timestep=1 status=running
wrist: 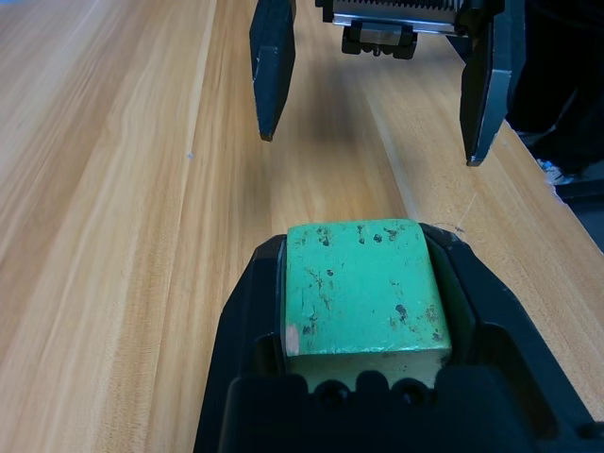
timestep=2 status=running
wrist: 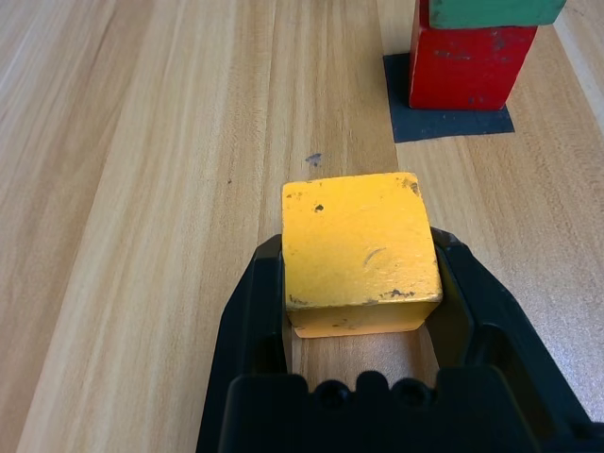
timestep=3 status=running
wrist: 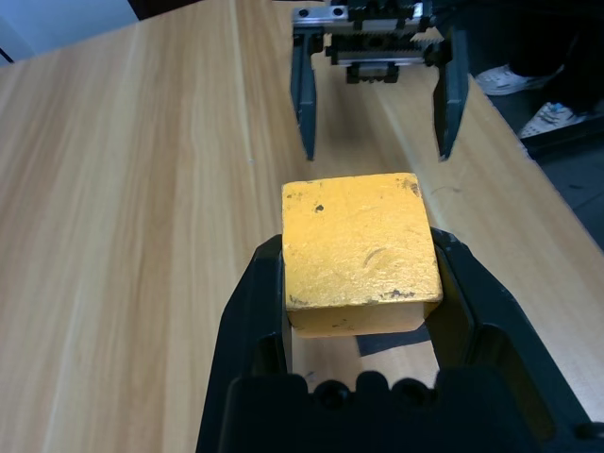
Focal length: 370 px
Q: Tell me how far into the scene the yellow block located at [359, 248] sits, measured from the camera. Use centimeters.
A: approx. 9.9 centimetres
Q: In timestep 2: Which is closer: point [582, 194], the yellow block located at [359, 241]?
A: the yellow block located at [359, 241]
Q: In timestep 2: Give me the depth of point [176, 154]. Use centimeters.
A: approx. 17.6 centimetres
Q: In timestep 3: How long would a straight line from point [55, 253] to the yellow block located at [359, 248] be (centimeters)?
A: approx. 36.0 centimetres
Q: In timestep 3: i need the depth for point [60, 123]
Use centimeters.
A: approx. 47.2 centimetres
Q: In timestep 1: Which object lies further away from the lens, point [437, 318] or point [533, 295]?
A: point [533, 295]
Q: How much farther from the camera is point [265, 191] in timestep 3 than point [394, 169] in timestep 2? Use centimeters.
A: 18.8 centimetres
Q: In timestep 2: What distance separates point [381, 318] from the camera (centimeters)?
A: approx. 10.3 centimetres
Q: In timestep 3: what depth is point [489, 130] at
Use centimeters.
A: approx. 32.5 centimetres
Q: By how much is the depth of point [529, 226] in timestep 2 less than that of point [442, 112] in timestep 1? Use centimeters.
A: 14.4 centimetres
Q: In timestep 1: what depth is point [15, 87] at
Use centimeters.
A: approx. 35.5 centimetres
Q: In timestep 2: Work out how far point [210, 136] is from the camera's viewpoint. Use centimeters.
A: approx. 17.8 centimetres
